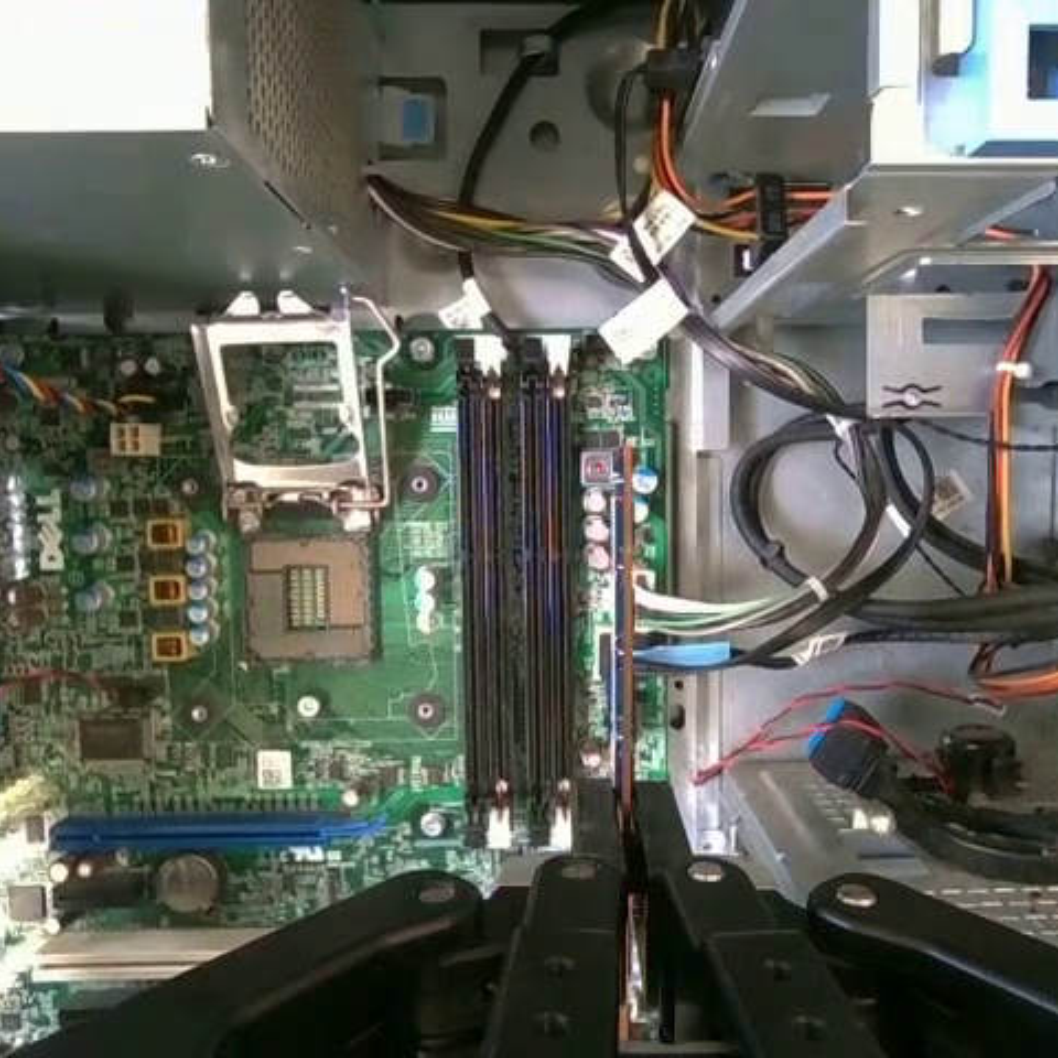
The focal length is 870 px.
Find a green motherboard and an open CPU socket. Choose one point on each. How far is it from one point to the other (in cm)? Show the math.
Green motherboard: pixel (318, 728), depth ≈ 29.0 cm
Open CPU socket: pixel (305, 596), depth ≈ 28.6 cm
Offset across the image ≈ 4.5 cm
Depth offset = 29.0 - 28.6 = 0.4 cm
Straight-line distance = √(offset across the image² + depth offset²) = √(4.5² + 0.4²) = 4.5 cm
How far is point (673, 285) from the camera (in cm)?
26.1
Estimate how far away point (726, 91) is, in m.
0.21
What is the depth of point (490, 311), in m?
0.28
